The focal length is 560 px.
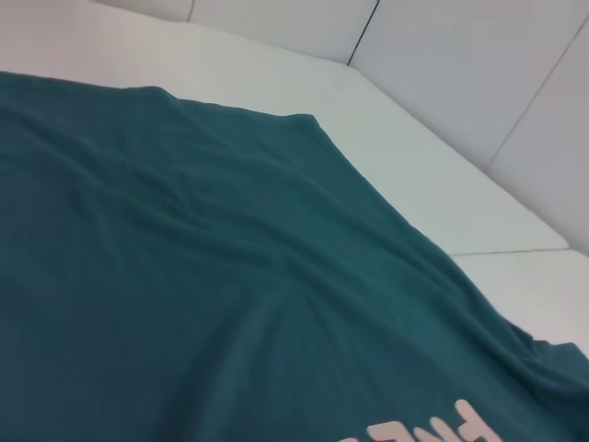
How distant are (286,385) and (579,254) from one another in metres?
0.641

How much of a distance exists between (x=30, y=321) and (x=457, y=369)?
321 mm

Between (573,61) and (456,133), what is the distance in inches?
8.64

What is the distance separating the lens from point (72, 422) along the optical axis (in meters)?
0.283

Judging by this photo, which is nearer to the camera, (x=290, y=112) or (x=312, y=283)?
(x=312, y=283)

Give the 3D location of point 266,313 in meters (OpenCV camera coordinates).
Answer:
(-0.016, 0.066, 0.414)

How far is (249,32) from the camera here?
1.009m

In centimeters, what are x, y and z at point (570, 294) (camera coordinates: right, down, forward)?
(34.7, 8.6, 69.8)

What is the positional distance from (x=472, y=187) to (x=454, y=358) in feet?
1.547

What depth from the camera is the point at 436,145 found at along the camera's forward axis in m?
0.984

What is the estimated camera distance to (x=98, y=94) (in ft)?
1.901

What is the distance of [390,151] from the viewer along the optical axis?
2.802 ft

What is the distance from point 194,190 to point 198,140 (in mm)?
102

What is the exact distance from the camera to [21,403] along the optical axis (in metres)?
0.280

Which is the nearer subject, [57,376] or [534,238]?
[57,376]

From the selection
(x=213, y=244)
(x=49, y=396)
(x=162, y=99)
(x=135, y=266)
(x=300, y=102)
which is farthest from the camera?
(x=300, y=102)

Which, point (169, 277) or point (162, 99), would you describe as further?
point (162, 99)

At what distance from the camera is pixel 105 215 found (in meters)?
0.429

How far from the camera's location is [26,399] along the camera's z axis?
0.929 ft

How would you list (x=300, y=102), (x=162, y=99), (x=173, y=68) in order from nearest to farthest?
(x=162, y=99), (x=173, y=68), (x=300, y=102)

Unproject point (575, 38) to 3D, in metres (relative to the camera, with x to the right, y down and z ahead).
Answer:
(0.432, -0.281, 0.852)

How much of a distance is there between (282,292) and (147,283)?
0.108 meters

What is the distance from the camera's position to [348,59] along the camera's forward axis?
46.41 inches
